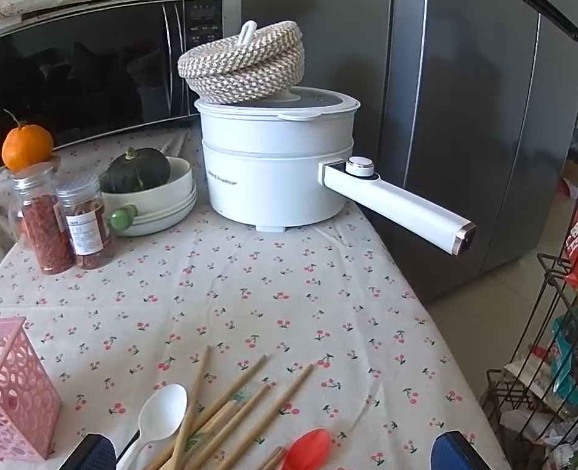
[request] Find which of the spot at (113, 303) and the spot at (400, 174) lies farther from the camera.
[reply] the spot at (400, 174)
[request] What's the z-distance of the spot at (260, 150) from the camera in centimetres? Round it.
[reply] 47 cm
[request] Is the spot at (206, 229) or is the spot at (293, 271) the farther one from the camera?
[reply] the spot at (206, 229)
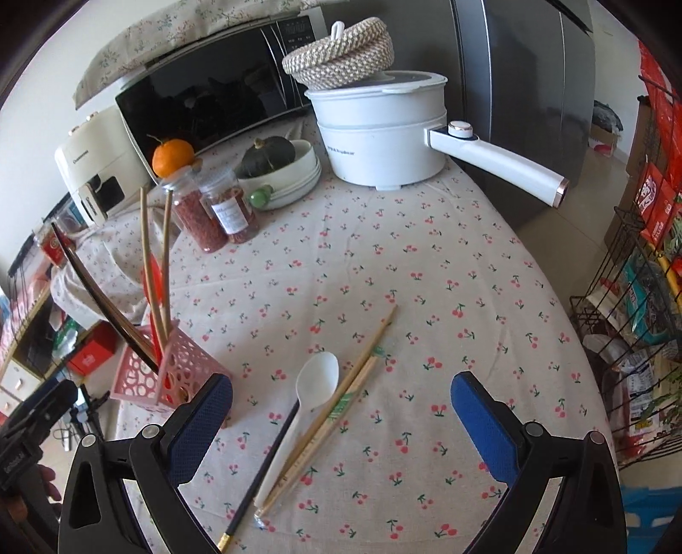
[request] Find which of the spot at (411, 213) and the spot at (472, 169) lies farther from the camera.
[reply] the spot at (472, 169)
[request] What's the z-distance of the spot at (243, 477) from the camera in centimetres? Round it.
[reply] 19 cm
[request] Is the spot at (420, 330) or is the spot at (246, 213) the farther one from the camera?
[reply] the spot at (246, 213)
